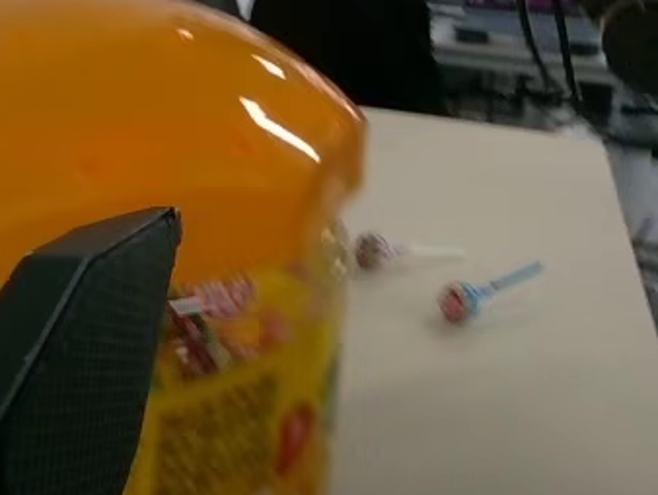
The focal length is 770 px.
depth at the point at (415, 338) - 46 cm
distance from camera to the point at (322, 207) - 16 cm
camera range to the point at (353, 117) - 19 cm
the point at (291, 449) distance from viewpoint - 17 cm
distance camera to the point at (324, 455) - 19 cm
depth at the point at (265, 404) - 16 cm
estimated depth of the point at (306, 141) - 16 cm
